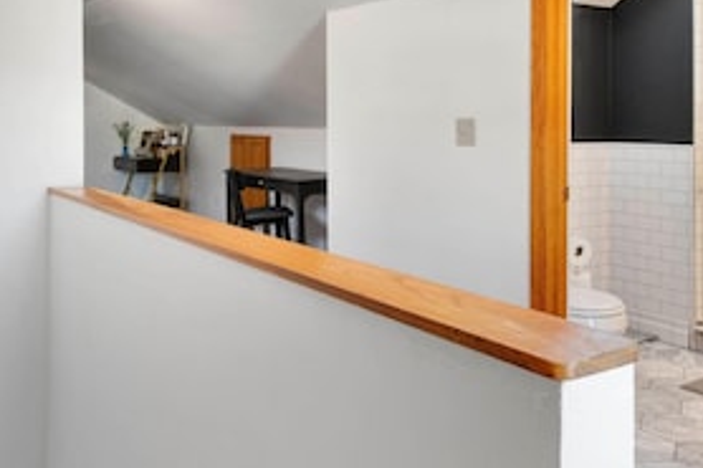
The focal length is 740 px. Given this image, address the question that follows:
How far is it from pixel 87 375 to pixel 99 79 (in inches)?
204

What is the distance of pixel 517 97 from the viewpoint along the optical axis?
9.37 feet

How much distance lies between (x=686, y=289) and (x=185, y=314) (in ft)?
10.4

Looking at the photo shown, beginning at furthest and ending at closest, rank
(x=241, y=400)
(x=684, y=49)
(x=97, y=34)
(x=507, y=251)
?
(x=97, y=34), (x=684, y=49), (x=507, y=251), (x=241, y=400)

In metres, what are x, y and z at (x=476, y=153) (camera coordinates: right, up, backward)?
(0.52, 0.35, -3.06)

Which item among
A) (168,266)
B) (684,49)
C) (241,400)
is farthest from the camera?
(684,49)

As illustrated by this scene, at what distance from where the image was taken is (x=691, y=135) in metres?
4.00

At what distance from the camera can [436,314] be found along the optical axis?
1.11 m

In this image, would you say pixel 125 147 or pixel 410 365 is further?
pixel 125 147

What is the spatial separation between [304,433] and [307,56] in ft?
11.1

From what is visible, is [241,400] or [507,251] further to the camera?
[507,251]

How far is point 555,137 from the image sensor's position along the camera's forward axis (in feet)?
9.12

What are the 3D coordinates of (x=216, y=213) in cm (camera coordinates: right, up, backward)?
(-124, 21, -682)

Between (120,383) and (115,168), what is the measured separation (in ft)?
17.5

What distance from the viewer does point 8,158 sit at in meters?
2.91

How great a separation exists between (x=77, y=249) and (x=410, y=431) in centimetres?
187

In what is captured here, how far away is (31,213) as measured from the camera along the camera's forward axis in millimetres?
2986

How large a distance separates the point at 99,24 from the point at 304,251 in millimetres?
5039

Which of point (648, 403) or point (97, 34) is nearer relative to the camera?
point (648, 403)

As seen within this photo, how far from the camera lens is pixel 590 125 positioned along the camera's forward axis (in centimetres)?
436

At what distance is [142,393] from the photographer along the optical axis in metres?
2.20

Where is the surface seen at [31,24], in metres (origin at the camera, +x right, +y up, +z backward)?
(-1.28, 0.85, -2.90)

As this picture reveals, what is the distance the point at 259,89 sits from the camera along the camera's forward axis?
5305 mm
